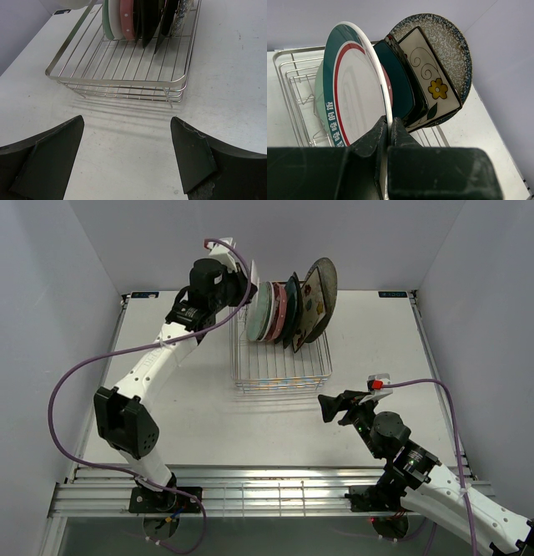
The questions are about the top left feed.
**Quick check: how far is the mint plate at 106,21 from the pink plate at 126,19, in centimeters? A rough figure will do. Tell me briefly.**
5 cm or so.

**Quick check: how far is the dish rack at 125,81 from pixel 193,152, in centimeters? A rough figure will do. Tell me briefly.**
20 cm or so.

**Quick check: how far is pixel 197,74 from pixel 204,69, in centimeters? A rough figure will do. Tell me briefly.**
2 cm or so.

**Quick check: how far is pixel 15,94 from pixel 78,46, in centimeters? A rough figure will do. Tell me briefly.**
27 cm or so.

**Quick check: how far is pixel 231,131 from pixel 5,73, in centimeters? A rough figure will do. Tell me briefly.**
81 cm or so.

**Camera distance of pixel 204,69, in centimeters? A rough figure will do. Tell me briefly.**
The depth is 37 cm.

